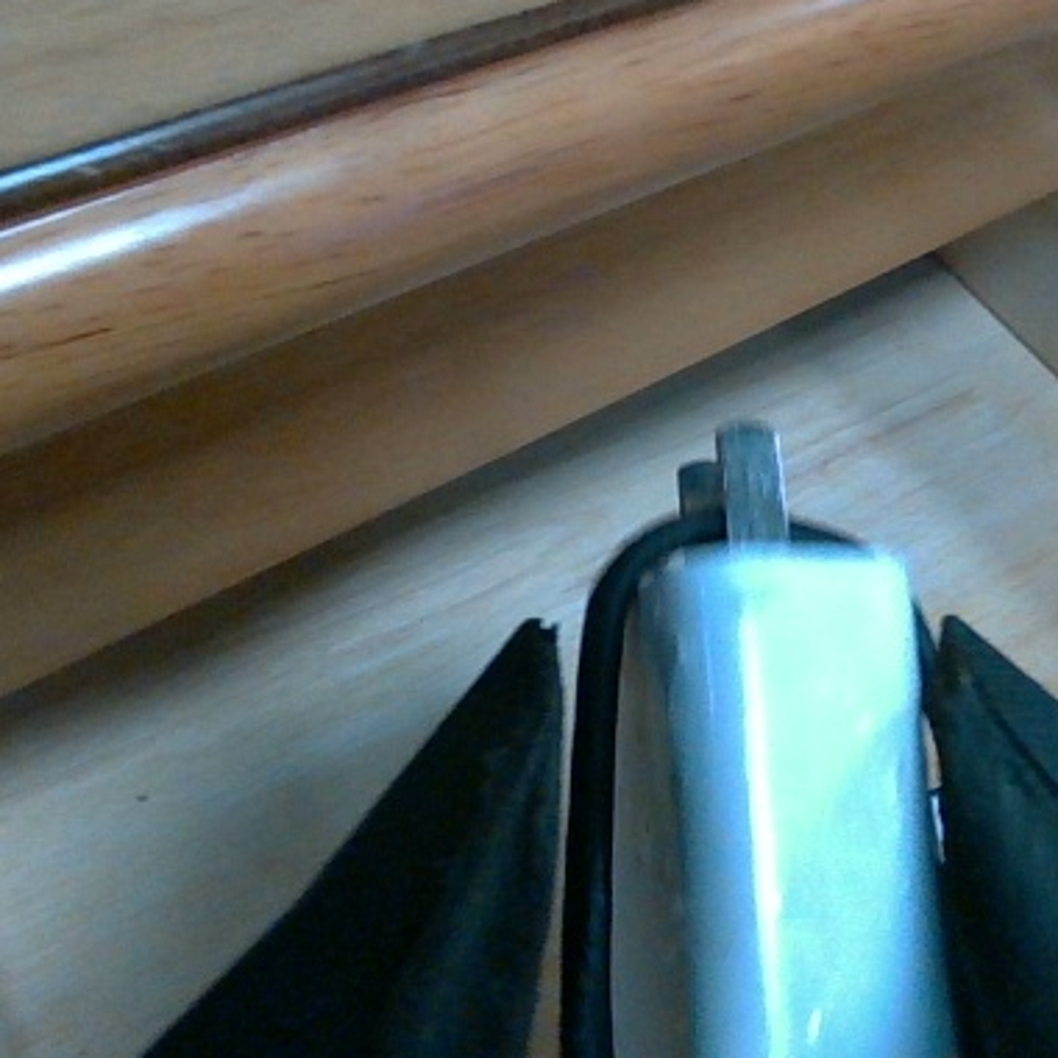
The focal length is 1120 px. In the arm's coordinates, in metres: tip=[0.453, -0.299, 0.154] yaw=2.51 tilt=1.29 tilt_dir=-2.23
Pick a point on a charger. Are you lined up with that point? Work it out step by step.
Charger: pixel (778, 853)
Spot straight below the gripper: (720, 682)
Gap right in the image ≈ 0.002 m
Gap up in the image ≈ -0.021 m
Image right, in the arm's axes = (cos(yaw), sin(yaw)) = (cos(2.51), sin(2.51)) = (-0.807, 0.590)
Image up, in the arm's axes = (-sin(yaw), cos(yaw)) = (-0.590, -0.807)
Move = gap right × image right + gap up × image up = 0.002 × (-0.807, 0.590) + (-0.021) × (-0.590, -0.807) = (0.011, 0.018) m
Goal = tip + move = (0.453, -0.299) + (0.011, 0.018) = (0.464, -0.281) m
Distance to move = √(0.011² + 0.018²) = 0.021 m
Lined up (within 0.02 m)? 0.021 ≥ 0.02, so no
